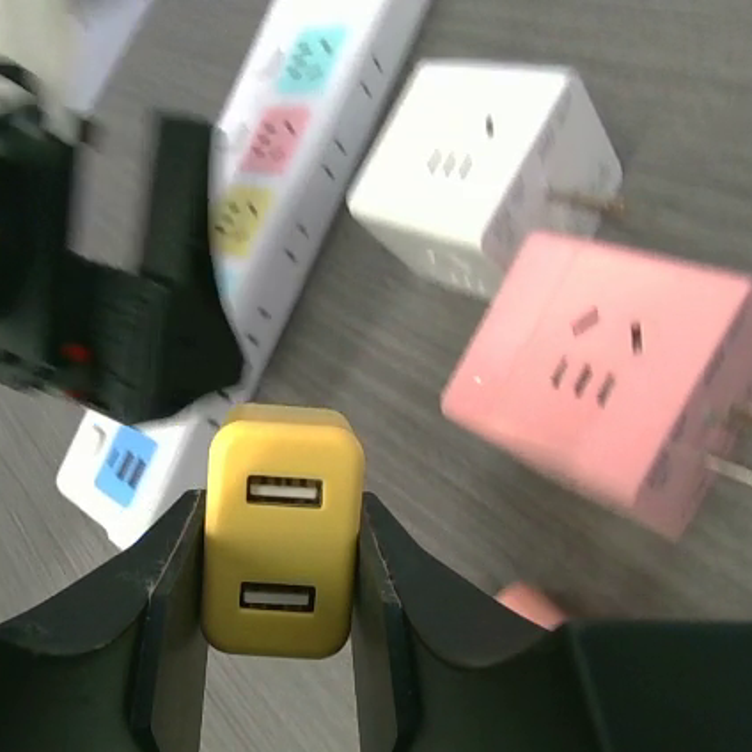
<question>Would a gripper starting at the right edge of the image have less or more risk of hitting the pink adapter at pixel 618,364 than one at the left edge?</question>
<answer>more</answer>
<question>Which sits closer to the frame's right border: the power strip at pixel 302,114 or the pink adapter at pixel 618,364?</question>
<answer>the pink adapter</answer>
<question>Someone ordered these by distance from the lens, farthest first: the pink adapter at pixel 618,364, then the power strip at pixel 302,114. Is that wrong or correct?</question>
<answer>wrong</answer>
